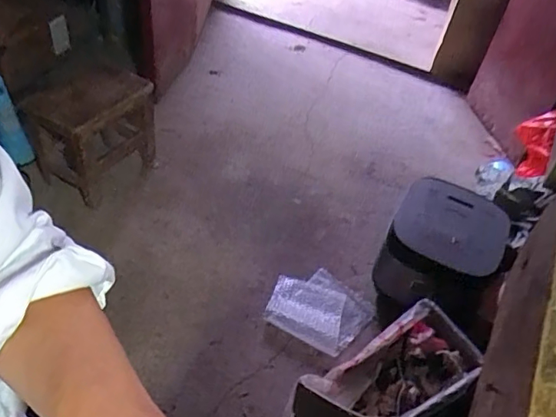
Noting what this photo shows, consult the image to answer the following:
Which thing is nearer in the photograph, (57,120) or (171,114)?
(57,120)

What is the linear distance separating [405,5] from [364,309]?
166.8cm

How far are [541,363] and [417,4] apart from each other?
2.367 meters

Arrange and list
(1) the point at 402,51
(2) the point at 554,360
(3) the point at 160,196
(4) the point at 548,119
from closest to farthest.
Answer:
(2) the point at 554,360 < (3) the point at 160,196 < (4) the point at 548,119 < (1) the point at 402,51

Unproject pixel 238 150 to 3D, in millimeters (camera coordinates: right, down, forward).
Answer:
(-125, -184, 1589)

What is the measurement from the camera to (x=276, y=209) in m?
1.467

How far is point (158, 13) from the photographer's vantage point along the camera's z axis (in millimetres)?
1602

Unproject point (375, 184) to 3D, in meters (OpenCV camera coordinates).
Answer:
(0.303, -0.074, 1.565)

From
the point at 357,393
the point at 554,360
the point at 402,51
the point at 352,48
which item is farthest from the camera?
the point at 402,51

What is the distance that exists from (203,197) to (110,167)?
0.966 feet

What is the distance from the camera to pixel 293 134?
168.1cm

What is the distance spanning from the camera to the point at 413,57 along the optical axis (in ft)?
8.361

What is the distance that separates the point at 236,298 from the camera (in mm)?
1223

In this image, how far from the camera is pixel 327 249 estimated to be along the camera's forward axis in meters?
1.382

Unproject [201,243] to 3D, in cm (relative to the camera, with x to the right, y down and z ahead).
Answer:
(-20.2, 9.1, 132.8)

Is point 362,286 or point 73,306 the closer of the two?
point 73,306

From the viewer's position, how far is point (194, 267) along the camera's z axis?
127.2 centimetres

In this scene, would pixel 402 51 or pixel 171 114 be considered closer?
pixel 171 114

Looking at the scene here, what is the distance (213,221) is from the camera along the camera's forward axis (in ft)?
4.509

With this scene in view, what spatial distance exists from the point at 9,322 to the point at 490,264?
103.7 centimetres

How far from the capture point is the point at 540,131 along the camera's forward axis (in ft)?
5.347

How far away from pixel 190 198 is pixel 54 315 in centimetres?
112.4

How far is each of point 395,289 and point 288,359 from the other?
31.7 centimetres
